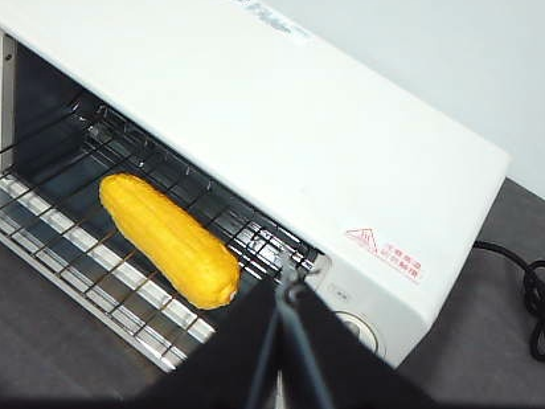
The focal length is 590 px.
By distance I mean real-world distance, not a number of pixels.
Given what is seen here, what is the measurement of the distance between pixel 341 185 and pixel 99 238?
0.720 feet

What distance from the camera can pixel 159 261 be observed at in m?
0.422

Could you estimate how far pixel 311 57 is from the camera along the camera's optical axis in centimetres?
47.2

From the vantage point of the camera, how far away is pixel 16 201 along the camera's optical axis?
0.498 meters

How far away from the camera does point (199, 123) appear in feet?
1.230

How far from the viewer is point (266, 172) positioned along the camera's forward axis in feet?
1.193

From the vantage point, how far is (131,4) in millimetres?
447

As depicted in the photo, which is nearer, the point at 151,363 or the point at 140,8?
the point at 140,8

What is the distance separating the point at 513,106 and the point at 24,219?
0.609 m

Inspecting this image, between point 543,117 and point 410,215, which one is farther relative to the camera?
point 543,117

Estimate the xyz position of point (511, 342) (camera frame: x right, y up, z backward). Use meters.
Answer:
(0.246, -0.141, -0.621)

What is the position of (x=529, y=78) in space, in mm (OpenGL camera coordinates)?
(326, 160, -747)

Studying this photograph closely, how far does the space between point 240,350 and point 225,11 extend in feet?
1.405

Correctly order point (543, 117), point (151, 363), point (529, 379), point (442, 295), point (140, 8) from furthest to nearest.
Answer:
point (543, 117)
point (529, 379)
point (151, 363)
point (140, 8)
point (442, 295)

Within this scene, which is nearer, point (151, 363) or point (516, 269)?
point (151, 363)

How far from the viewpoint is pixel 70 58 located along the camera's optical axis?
382 mm

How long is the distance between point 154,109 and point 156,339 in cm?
19.3

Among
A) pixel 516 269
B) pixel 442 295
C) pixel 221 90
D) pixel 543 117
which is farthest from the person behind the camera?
pixel 543 117

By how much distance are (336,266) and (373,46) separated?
572 mm

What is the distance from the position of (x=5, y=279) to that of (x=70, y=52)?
0.673ft

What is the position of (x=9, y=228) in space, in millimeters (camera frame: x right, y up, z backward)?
(-214, -19, -494)

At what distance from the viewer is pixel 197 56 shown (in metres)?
0.425

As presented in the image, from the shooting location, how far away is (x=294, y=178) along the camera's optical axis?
0.367m
